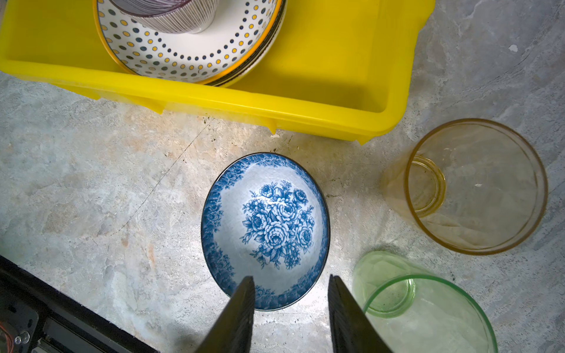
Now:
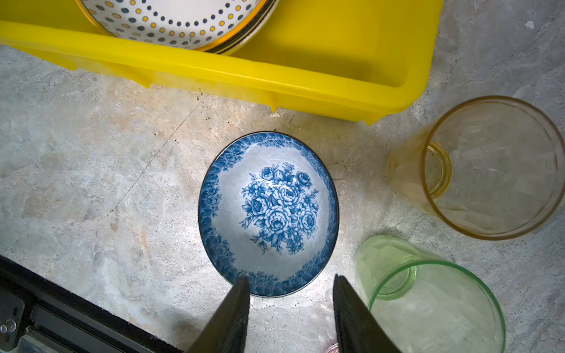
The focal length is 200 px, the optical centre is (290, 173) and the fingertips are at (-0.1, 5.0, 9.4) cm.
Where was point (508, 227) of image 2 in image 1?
[494, 243]
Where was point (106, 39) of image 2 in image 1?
[126, 77]
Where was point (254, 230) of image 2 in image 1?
[254, 245]
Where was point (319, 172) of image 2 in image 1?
[312, 189]
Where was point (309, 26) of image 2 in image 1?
[306, 55]
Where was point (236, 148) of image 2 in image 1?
[236, 167]
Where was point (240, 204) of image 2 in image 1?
[241, 220]
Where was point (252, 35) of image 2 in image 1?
[254, 66]
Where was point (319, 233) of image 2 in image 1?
[315, 247]
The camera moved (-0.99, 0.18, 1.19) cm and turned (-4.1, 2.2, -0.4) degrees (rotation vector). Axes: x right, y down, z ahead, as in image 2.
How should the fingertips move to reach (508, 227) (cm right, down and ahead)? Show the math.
In image 1: (494, 243)
Lens distortion: small
Without the rotation = (494, 243) rotated by (4.1, -2.2, 0.4) degrees = (474, 226)
Shift in x = 474 - 508 = -34 px
Pixels from centre = 474 - 290 = 184 px
Depth = (focal length × move right - pixels from centre × move ahead) / shift = (200 × (-0.99) - 184 × 1.19) / (-34) = (-198 - 218.96) / (-34) = -416.96 / (-34) = 12.3 cm
Right of the camera ≈ 13.5 cm
Down from the camera ≈ 3.1 cm
Offset = (right, down, depth) - fingertips = (13.5, 3.1, 12.3) - (-0.1, 5.0, 9.4) = (13.6, -1.9, 2.9) cm
Between the fingers? no
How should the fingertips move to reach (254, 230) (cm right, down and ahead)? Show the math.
In image 1: (254, 245)
Lens distortion: small
Without the rotation = (254, 245) rotated by (4.1, -2.2, 0.4) degrees = (246, 229)
Shift in x = 246 - 254 = -8 px, too small to triangulate
Depth ≈ 19.4 cm
Right of the camera ≈ -3.5 cm
Down from the camera ≈ 5.2 cm
Offset = (right, down, depth) - fingertips = (-3.5, 5.2, 19.4) - (-0.1, 5.0, 9.4) = (-3.4, 0.2, 10.0) cm
Between the fingers? no
